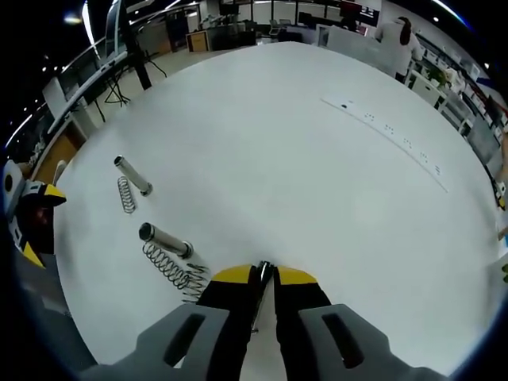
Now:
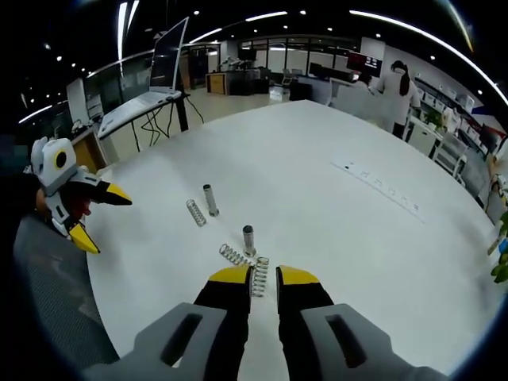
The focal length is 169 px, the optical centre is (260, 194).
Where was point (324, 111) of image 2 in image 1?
[314, 51]
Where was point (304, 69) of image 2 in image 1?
[293, 19]
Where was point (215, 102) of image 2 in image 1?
[199, 60]
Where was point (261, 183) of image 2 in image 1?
[214, 136]
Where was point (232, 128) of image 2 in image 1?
[195, 76]
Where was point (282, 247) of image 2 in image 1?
[234, 241]
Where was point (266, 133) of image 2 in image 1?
[235, 74]
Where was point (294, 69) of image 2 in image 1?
[281, 19]
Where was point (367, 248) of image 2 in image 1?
[380, 237]
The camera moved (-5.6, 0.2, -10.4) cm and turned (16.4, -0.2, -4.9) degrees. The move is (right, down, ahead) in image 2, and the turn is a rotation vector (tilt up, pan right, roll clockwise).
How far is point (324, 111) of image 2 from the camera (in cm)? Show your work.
Same point in image 1: (314, 51)
Lens distortion: too large to triangulate
Depth ≈ 74.8 cm
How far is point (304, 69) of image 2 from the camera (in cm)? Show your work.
Same point in image 1: (293, 19)
Lens distortion: too large to triangulate
Depth ≈ 427.5 cm
